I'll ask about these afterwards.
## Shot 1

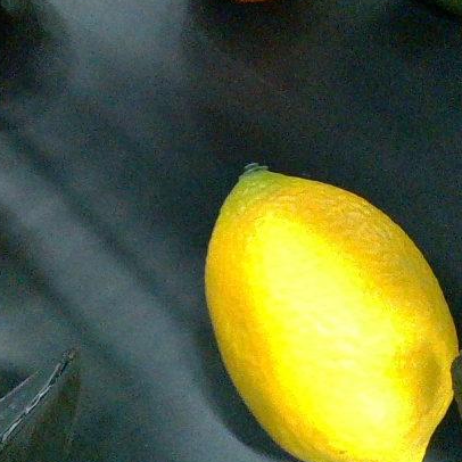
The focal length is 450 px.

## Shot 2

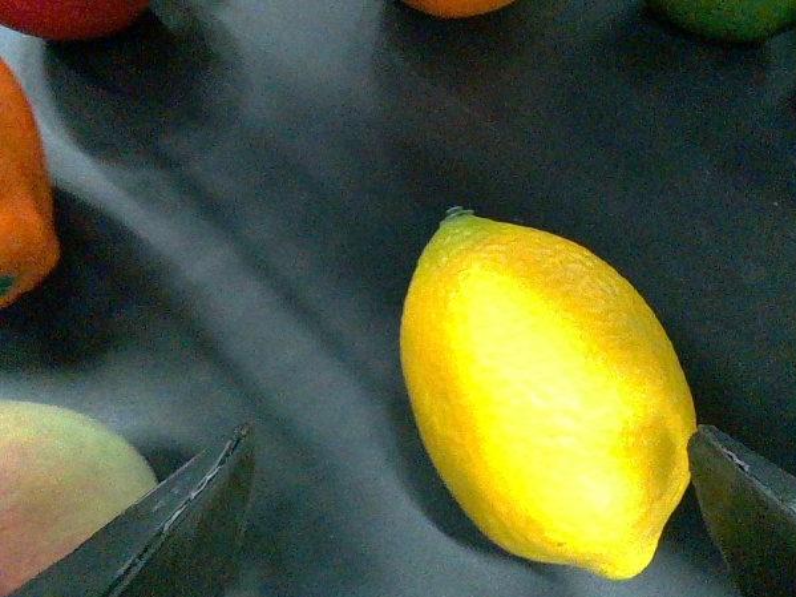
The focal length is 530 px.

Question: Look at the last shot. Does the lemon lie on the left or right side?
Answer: right

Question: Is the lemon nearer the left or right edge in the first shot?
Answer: right

